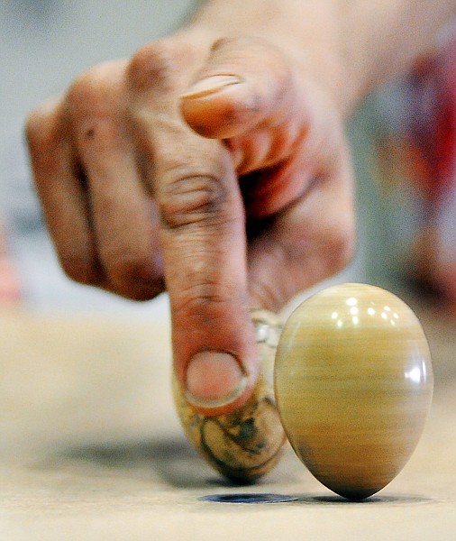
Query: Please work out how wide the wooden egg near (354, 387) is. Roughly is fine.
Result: 4 centimetres
